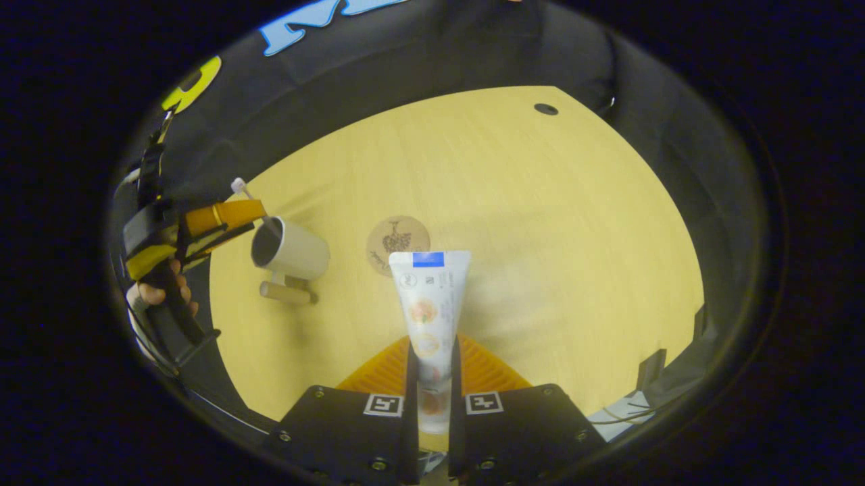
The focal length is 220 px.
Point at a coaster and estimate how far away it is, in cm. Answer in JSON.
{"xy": [401, 235], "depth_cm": 32.9}
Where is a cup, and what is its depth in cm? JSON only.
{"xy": [289, 252], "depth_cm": 25.4}
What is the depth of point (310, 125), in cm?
42.8
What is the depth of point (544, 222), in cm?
28.9
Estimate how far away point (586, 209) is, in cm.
27.4
